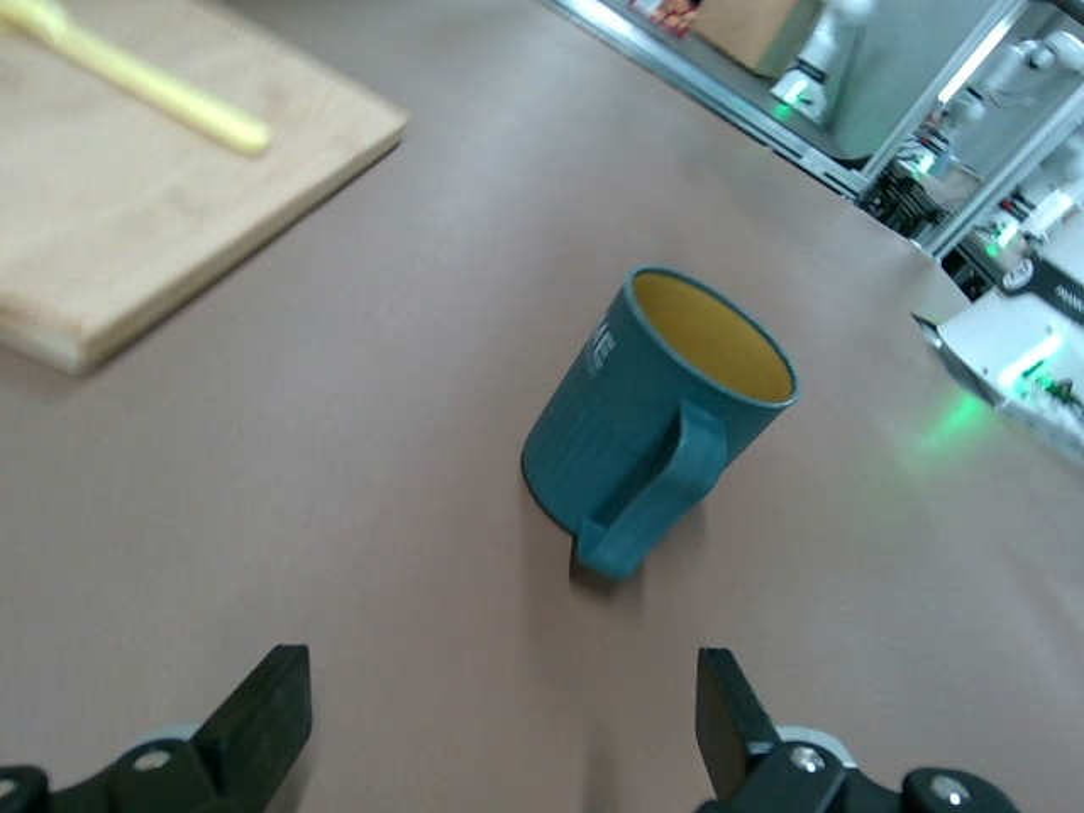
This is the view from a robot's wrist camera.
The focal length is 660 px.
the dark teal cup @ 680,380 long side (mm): 120
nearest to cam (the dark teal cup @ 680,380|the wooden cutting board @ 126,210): dark teal cup
